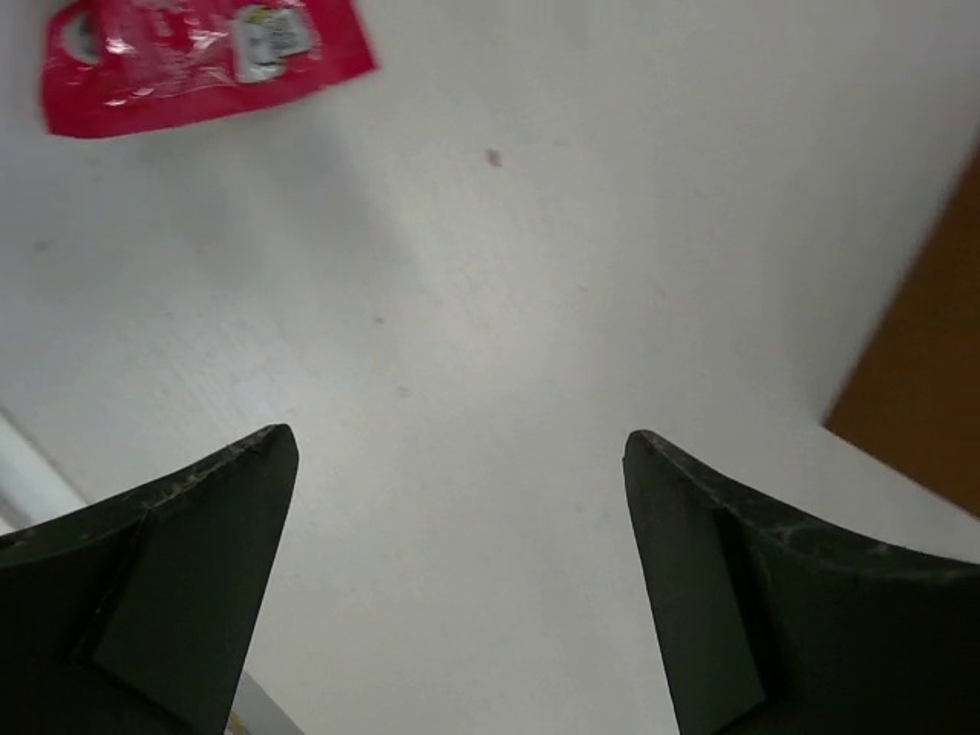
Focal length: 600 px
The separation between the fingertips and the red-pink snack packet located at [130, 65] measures 148 mm.
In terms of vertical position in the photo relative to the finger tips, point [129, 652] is further down.
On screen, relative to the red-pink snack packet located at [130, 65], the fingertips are lower.
